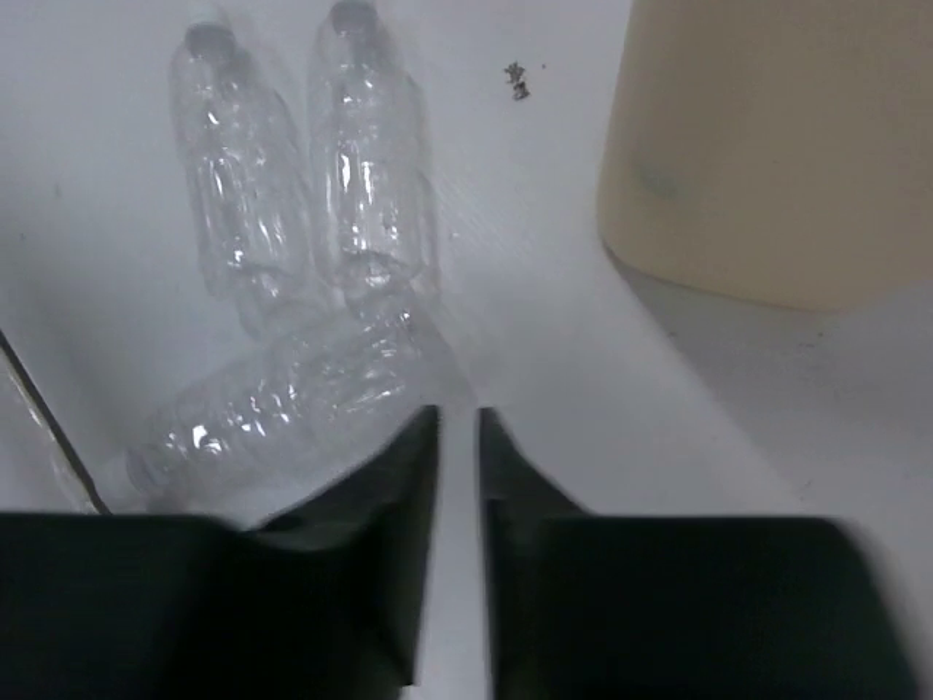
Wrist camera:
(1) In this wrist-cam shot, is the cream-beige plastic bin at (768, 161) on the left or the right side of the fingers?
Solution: right
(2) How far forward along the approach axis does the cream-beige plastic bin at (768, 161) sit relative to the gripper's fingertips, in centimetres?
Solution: 9.9 centimetres
